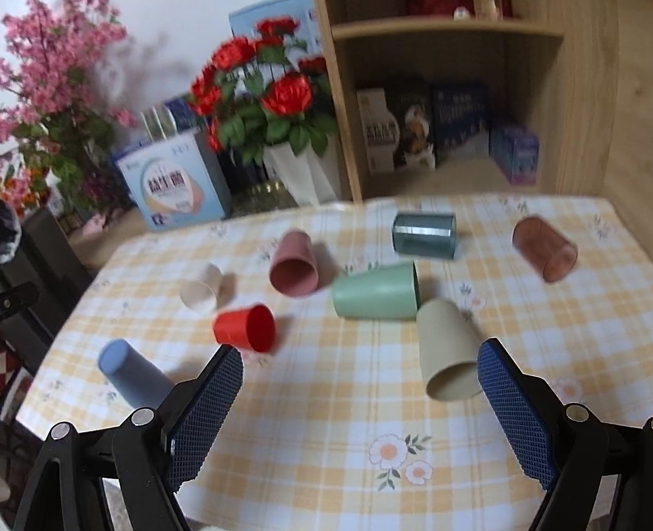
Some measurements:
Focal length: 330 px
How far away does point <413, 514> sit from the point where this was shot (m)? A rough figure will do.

About 0.23 metres

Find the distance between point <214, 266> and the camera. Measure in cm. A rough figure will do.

About 53 centimetres

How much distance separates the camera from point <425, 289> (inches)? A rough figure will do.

About 18 inches

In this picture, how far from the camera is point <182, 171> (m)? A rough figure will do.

About 0.73 metres

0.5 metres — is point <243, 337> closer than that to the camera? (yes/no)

Yes

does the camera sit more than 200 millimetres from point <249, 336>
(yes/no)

Yes

